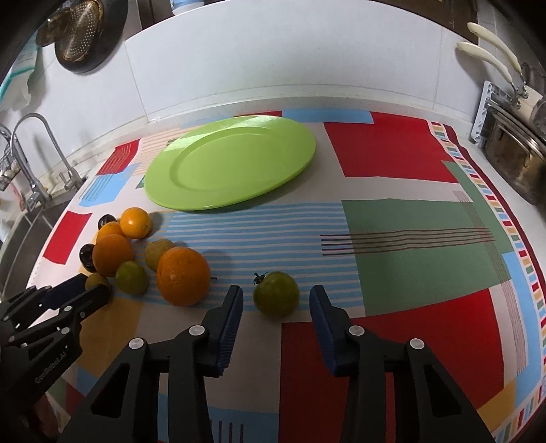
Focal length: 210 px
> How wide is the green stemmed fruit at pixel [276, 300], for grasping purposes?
2.8 centimetres.
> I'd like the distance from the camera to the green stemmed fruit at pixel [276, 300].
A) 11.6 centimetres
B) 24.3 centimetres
A)
